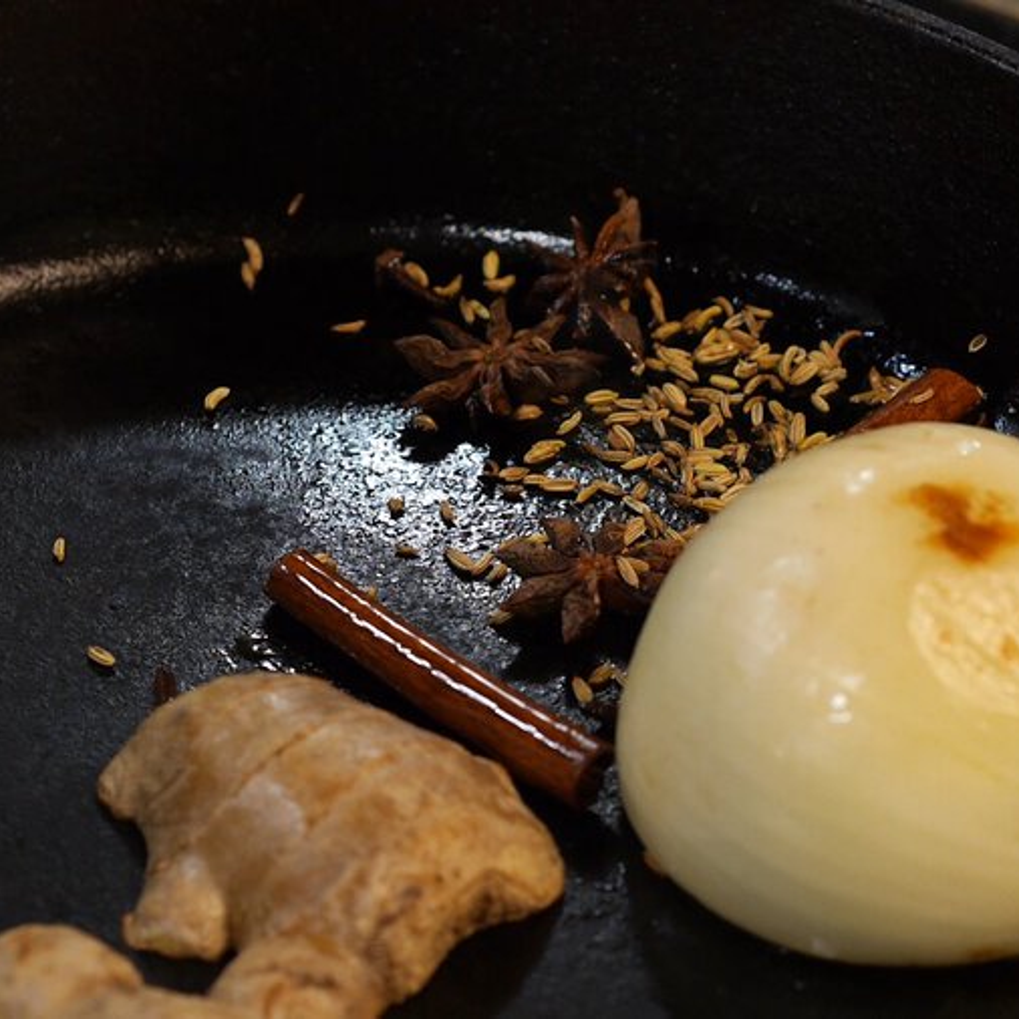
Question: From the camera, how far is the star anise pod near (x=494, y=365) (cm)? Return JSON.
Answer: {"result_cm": 45.7}

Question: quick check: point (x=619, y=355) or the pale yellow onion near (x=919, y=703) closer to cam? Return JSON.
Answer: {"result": "pale yellow onion near (x=919, y=703)"}

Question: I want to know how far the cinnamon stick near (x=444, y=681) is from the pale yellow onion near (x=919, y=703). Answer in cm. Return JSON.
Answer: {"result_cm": 8.0}

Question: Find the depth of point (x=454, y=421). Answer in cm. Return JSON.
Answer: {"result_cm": 45.7}

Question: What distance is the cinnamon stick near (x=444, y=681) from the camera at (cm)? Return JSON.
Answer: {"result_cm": 40.2}

